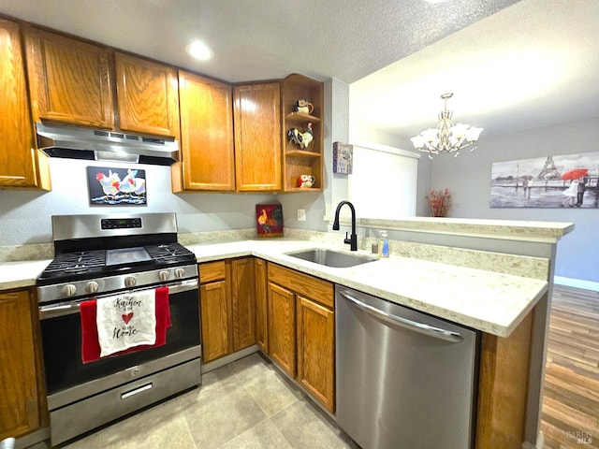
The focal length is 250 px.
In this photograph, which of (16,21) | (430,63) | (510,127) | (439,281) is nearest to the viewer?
(439,281)

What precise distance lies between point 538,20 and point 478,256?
1688 mm

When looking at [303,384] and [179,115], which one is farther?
[179,115]

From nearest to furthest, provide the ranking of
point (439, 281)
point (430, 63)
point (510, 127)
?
1. point (439, 281)
2. point (430, 63)
3. point (510, 127)

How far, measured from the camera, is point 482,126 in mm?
3977

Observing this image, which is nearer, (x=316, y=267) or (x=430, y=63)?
(x=316, y=267)

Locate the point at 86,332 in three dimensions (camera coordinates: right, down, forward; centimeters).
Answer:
(-111, 56, 130)

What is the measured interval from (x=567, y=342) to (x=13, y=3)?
453 cm

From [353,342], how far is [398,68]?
2.34 meters

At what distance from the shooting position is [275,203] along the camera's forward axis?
2684 millimetres

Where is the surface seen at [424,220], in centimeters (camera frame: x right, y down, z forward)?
(77, -3, 153)

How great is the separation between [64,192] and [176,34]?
1317 mm

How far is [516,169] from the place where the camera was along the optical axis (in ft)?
13.6

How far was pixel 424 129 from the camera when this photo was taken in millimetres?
4145

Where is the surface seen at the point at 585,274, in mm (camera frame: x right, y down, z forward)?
(4217, 739, 3668)

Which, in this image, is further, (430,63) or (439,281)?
(430,63)

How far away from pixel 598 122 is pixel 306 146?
171 inches

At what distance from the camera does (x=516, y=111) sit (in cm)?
329

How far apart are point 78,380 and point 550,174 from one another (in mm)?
5859

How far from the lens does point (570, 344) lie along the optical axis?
220cm

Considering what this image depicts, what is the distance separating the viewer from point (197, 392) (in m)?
1.68

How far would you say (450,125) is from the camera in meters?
3.12

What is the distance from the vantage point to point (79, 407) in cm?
134
